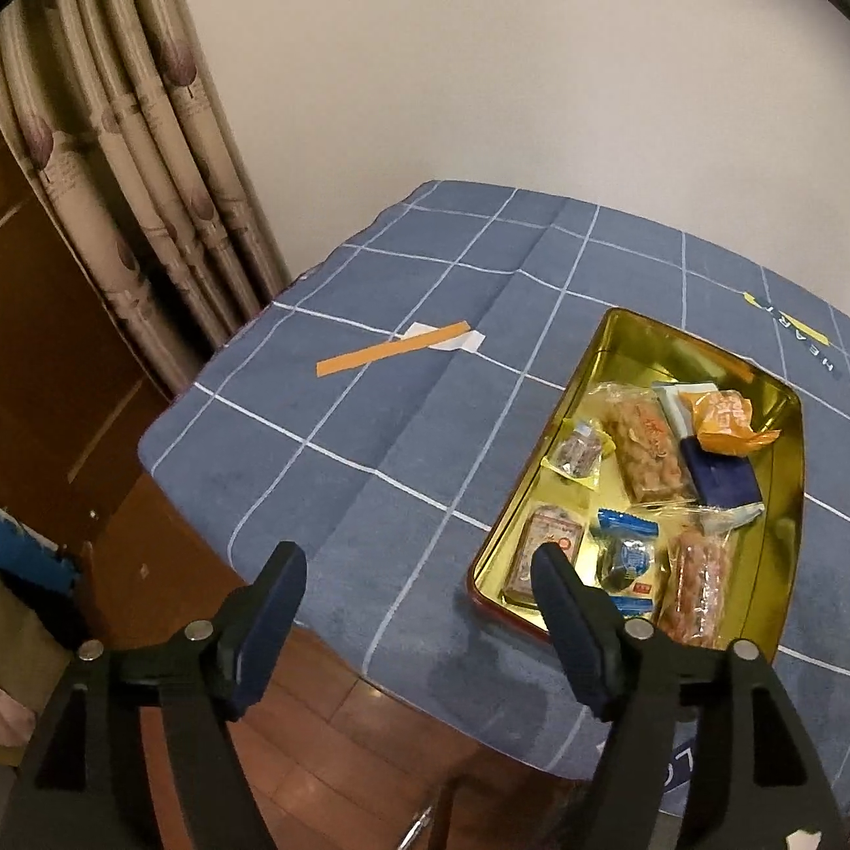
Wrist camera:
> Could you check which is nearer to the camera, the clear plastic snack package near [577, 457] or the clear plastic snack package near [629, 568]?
The clear plastic snack package near [629, 568]
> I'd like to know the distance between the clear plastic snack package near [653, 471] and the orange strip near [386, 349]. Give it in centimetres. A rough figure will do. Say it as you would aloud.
Twenty-three centimetres
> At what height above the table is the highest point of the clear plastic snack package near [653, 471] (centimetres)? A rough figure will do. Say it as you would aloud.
Two centimetres
